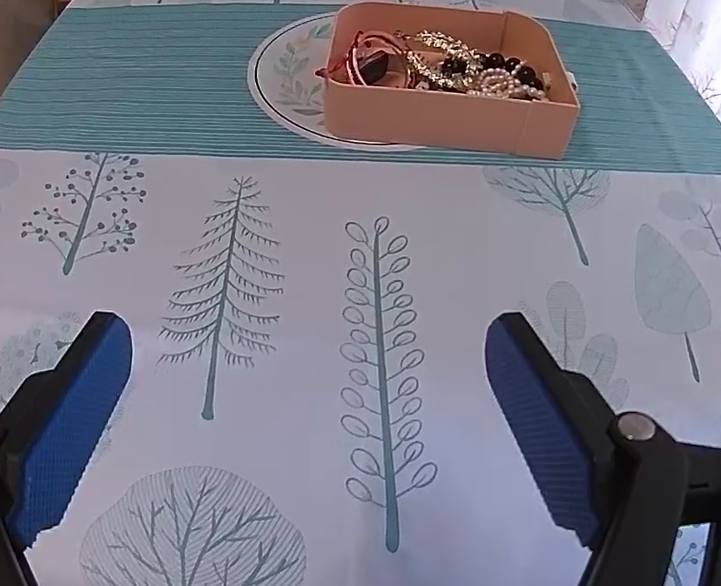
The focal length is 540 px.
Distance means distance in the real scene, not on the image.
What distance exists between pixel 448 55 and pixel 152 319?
295 mm

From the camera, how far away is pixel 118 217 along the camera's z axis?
0.30 m

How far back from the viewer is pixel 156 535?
210 mm

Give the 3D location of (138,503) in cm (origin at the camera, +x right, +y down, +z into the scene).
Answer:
(-9.5, 10.1, 21.7)

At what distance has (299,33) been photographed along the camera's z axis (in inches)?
16.96

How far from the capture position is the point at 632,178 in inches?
13.72

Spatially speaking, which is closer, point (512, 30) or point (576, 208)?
point (576, 208)

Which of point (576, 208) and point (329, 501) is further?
point (576, 208)

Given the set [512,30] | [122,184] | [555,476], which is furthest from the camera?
[512,30]

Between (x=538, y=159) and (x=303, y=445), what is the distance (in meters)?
0.25

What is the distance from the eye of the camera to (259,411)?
0.25 meters

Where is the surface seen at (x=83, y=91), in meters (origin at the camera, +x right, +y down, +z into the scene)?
(-0.226, -0.155, 0.370)

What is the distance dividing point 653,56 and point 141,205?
1.631ft

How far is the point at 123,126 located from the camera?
0.35 meters

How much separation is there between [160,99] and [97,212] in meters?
0.12

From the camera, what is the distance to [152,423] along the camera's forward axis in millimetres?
239

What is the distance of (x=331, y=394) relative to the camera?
25.5cm

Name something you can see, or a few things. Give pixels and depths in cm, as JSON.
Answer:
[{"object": "tree-printed cloth", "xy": [290, 246], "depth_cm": 30.2}, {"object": "pink tray", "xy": [447, 120], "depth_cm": 33.3}]
